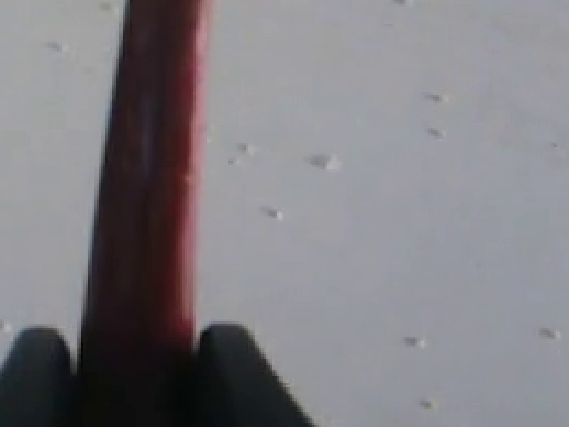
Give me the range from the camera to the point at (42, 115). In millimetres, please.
218 mm
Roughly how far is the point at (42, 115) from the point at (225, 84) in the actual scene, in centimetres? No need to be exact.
4 cm
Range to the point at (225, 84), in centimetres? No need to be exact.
22 cm
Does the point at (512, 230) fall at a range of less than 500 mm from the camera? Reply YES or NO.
YES
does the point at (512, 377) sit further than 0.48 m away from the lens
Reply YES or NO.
NO
